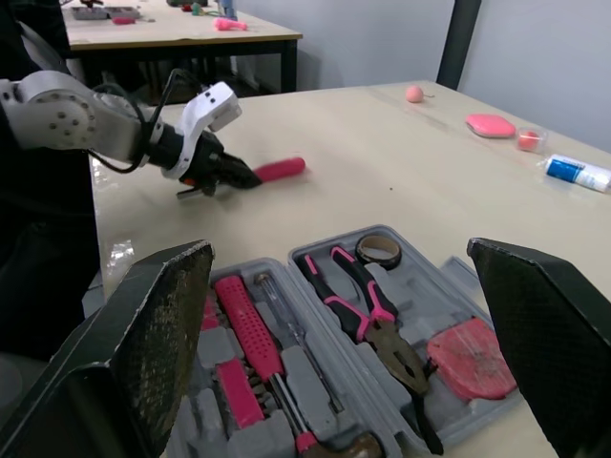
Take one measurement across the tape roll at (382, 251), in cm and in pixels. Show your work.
Real size ≈ 4.4 cm
Endpoints: (356, 245), (400, 256)
Size in pixels = √((400 − 356)² + (256 − 245)²) = 45 px
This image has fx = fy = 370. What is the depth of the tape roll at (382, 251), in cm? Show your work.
Distance from the camera = focal length × real size / size in pixels = 370 × 4.4 / 45 = 36.2 cm
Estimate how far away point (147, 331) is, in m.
0.063
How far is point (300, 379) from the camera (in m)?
0.249
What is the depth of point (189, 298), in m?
0.083
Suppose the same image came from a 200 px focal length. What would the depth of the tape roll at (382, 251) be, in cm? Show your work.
Distance from the camera = focal length × real size / size in pixels = 200 × 4.4 / 45 = 19.6 cm
